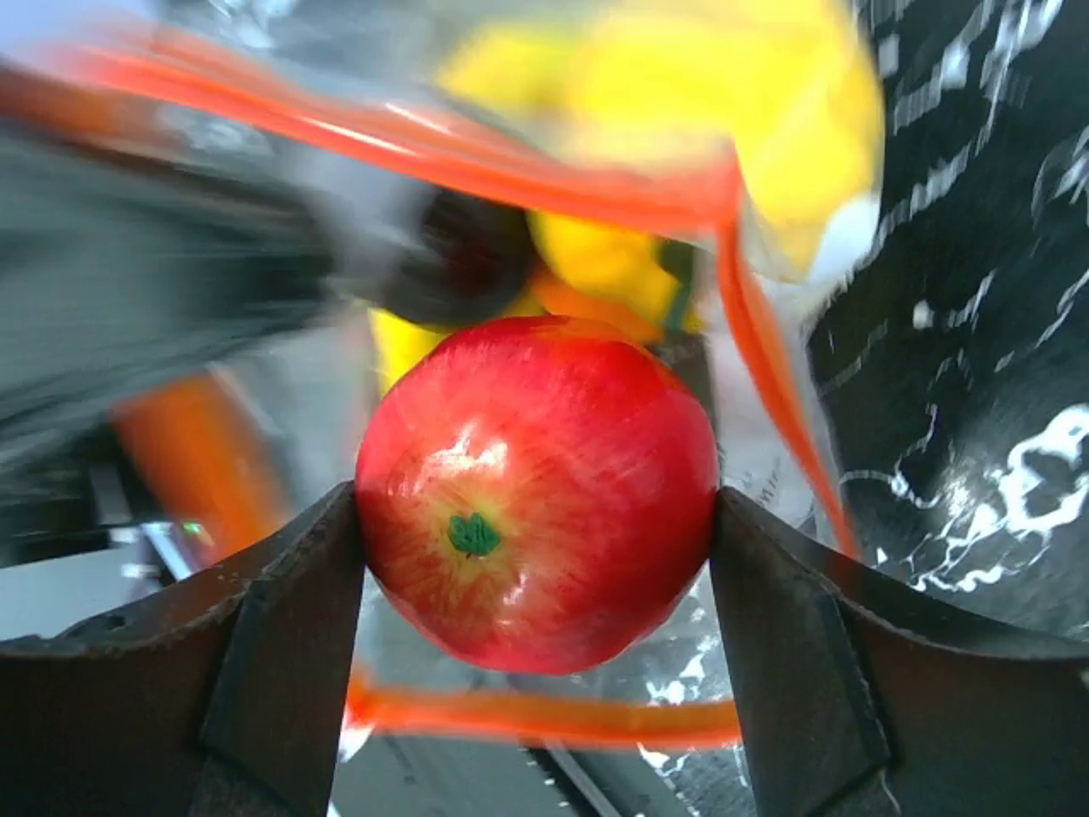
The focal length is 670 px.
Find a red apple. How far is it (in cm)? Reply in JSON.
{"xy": [536, 494], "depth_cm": 11.2}
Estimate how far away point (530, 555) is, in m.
0.114
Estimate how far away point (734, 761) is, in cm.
25.4
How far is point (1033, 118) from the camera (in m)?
0.209
